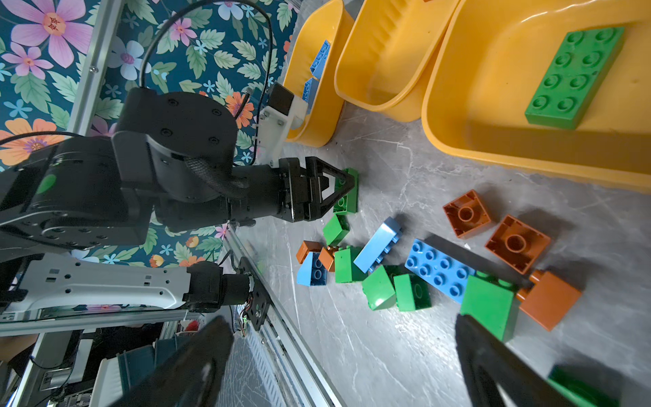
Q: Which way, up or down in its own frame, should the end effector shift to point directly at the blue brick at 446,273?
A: It's down in the gripper's frame.
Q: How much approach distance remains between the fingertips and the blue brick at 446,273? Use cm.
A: Something like 10 centimetres.
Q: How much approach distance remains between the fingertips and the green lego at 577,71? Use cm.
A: Something like 13 centimetres.
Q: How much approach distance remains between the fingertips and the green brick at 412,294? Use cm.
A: Something like 10 centimetres.
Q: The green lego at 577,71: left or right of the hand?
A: I'd say right.
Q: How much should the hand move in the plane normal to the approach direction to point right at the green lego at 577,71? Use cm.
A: Go 18 centimetres right and 9 centimetres up.
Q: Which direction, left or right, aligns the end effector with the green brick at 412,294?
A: It's right for the green brick at 412,294.
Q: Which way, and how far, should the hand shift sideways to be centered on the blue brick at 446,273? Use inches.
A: Estimate: 4 inches right.
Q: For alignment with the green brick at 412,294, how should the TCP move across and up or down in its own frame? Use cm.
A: Go 7 centimetres right and 9 centimetres down.
